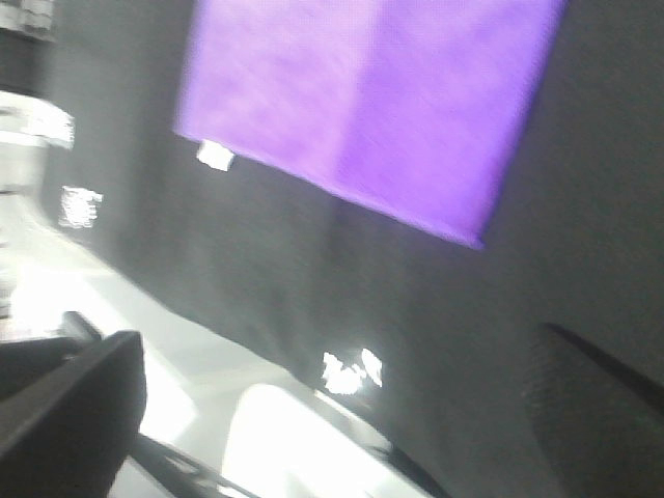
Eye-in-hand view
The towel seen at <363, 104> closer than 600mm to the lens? yes
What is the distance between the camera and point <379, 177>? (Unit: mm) 335mm
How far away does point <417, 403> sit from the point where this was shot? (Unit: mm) 318mm
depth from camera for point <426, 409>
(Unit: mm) 314mm
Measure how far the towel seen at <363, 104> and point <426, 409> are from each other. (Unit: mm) 197mm
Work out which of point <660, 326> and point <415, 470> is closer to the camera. point <660, 326>
